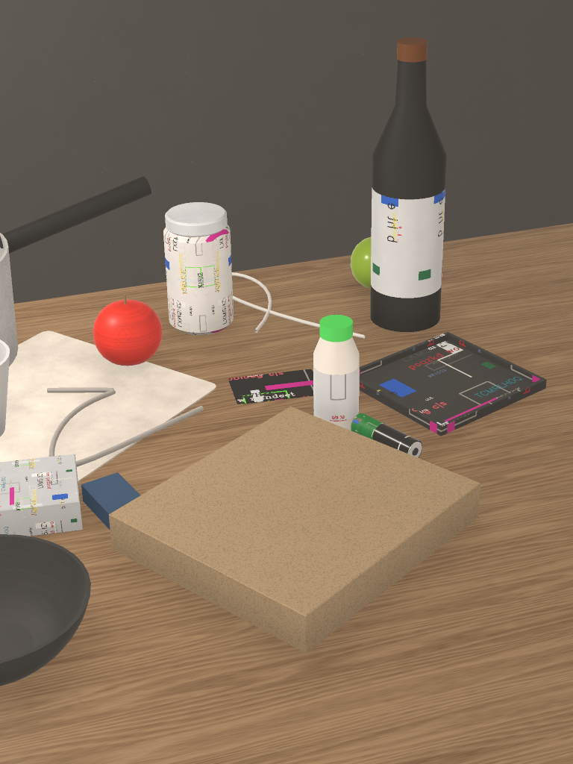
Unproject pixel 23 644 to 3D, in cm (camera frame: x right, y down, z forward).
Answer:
(-19.3, 19.3, 99.4)

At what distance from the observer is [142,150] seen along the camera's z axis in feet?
5.90

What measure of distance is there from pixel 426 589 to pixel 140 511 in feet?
0.78

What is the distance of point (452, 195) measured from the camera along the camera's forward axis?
1975 mm

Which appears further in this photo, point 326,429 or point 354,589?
point 326,429

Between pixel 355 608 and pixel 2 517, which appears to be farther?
pixel 2 517

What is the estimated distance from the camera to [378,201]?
54.72 inches

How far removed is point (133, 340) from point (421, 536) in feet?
1.35

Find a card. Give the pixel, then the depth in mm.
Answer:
(272, 386), 1339 mm

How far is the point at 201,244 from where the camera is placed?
54.67 inches

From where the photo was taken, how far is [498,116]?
6.359ft

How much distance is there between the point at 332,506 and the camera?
1089mm

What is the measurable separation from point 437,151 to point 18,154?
2.082 ft

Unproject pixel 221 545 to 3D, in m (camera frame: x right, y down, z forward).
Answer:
(-0.050, 0.126, 1.045)

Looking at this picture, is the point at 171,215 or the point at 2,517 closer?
the point at 2,517

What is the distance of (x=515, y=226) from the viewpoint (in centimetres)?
203.2

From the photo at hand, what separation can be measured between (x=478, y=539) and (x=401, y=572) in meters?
0.09

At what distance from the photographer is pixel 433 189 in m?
1.37

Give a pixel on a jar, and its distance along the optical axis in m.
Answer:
(198, 268), 1.401 m
